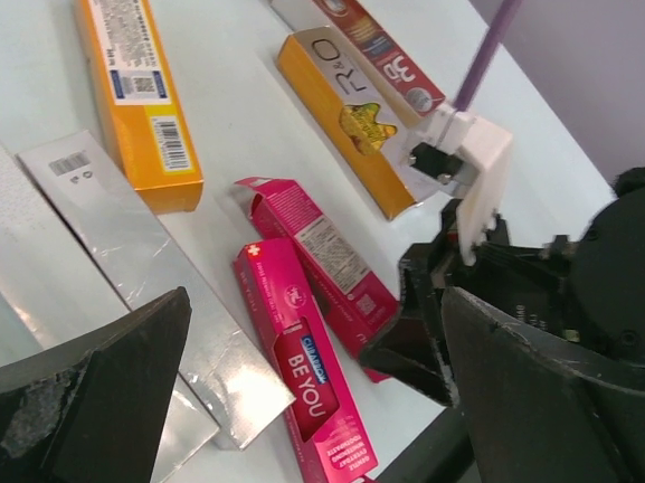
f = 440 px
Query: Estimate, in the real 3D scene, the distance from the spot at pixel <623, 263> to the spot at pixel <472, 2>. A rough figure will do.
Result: 69 centimeters
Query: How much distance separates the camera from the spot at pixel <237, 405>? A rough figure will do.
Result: 22 centimeters
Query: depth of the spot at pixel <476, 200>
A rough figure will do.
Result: 21 centimeters
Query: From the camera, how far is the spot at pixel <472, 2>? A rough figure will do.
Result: 70 centimeters
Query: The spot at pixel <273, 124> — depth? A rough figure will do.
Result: 39 centimeters
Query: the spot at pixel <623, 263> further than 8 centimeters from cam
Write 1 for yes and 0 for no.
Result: 1
